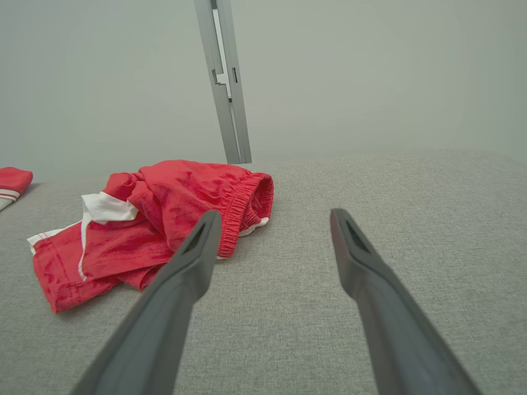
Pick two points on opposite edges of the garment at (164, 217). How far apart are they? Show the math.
Actual size ≈ 28.0 cm
Edge pixels: (33, 266), (271, 178)
Size in pixels = √((271 - 33)² + (266 - 178)²) = 254 px
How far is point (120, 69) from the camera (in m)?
0.70
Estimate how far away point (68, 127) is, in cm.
79.2
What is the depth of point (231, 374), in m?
0.18
